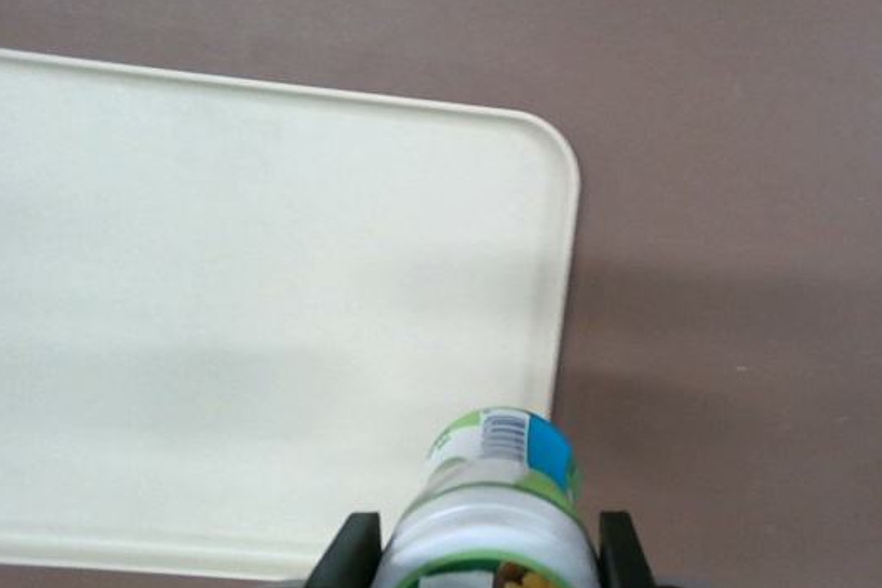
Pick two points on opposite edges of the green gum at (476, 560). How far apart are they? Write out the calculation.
Physical size ~ 4.5 cm
Endpoints: (383, 560), (594, 560)
Size in the image = 594 - 383 = 211 px
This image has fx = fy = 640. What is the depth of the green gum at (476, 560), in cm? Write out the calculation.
Distance = focal length * physical size / size in the image = 640 * 4.5 / 211 = 13.6 cm
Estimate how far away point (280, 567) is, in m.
0.37
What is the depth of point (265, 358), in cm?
33.7
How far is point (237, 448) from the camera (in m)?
0.35
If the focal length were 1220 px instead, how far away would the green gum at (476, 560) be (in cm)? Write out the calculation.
Distance = focal length * physical size / size in the image = 1220 * 4.5 / 211 = 26.0 cm
